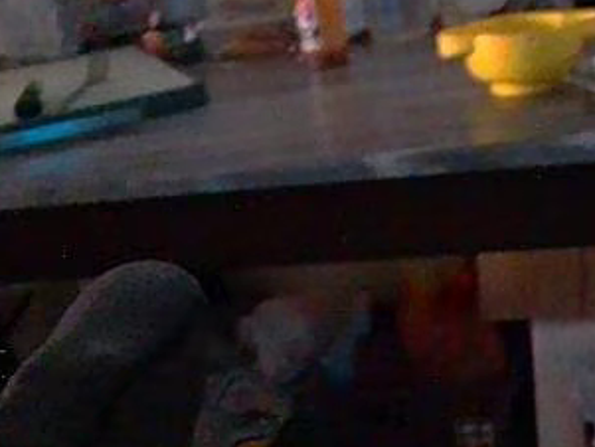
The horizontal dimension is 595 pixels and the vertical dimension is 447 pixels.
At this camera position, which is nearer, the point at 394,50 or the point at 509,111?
the point at 509,111

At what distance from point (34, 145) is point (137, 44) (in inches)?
16.44

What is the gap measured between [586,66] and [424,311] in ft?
1.963

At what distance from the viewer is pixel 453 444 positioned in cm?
119.1

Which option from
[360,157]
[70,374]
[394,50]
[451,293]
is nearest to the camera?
[70,374]

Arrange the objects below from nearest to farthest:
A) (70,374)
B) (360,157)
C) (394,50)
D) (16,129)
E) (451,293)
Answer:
(70,374), (360,157), (16,129), (394,50), (451,293)

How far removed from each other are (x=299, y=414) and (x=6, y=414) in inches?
46.14

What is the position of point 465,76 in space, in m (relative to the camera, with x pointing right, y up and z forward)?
(0.157, 0.137, 0.747)

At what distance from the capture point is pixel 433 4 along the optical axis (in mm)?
918

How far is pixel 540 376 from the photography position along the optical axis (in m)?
1.083

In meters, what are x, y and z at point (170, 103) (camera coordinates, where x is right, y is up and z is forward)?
(-0.116, 0.111, 0.789)

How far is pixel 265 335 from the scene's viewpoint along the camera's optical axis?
1179 mm

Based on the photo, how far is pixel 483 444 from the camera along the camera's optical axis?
1.182 m

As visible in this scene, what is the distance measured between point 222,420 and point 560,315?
0.490 metres

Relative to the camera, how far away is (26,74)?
995 mm

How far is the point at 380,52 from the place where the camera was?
917 millimetres

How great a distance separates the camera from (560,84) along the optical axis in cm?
64.8

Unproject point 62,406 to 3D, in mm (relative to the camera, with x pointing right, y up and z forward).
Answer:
(-20, -16, 72)

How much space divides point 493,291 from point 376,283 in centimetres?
17.7

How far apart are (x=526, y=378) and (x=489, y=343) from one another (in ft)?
0.259

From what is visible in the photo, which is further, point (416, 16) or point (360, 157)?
point (416, 16)

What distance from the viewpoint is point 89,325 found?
0.086 m

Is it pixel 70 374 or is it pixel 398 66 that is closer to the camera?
pixel 70 374
